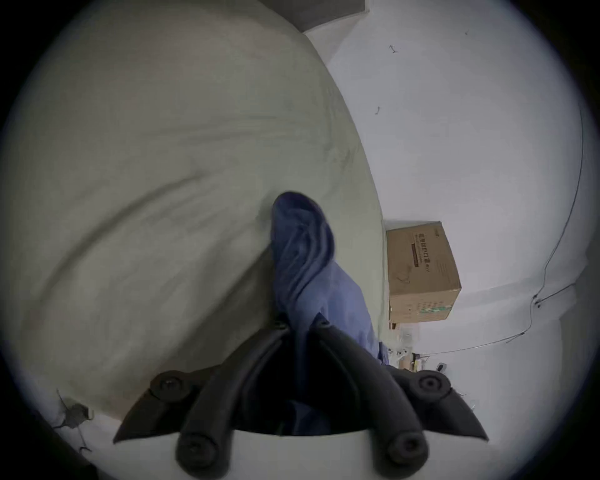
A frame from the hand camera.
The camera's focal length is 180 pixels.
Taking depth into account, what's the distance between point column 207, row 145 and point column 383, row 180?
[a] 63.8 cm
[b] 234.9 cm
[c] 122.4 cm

[c] 122.4 cm

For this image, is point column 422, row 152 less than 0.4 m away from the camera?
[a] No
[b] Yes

[a] No

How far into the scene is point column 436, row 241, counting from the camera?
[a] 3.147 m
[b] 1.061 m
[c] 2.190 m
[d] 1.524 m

[b] 1.061 m

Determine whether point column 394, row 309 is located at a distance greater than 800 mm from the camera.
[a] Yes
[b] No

[a] Yes

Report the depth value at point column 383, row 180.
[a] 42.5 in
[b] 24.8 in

[a] 42.5 in

